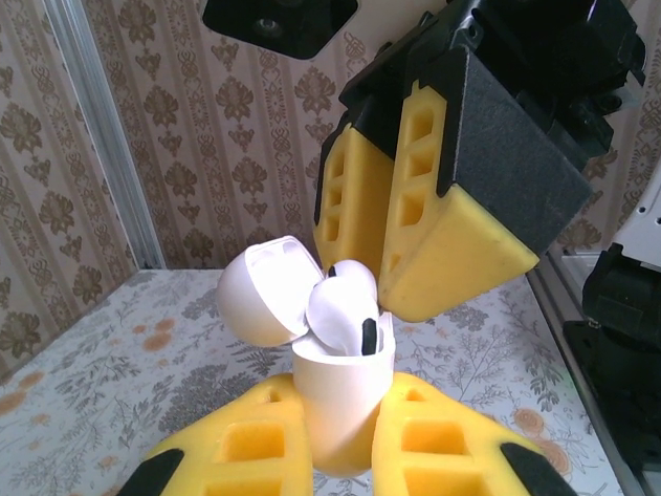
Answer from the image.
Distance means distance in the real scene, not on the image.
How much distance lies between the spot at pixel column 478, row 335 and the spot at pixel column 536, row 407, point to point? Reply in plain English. The segment joining the spot at pixel column 478, row 335 and the spot at pixel column 536, row 407 has a length of 123 millimetres.
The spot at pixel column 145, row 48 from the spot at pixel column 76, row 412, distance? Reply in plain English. A straight line from the spot at pixel column 145, row 48 to the spot at pixel column 76, row 412 would be 567 millimetres long.
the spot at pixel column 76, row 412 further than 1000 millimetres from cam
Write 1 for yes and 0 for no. 0
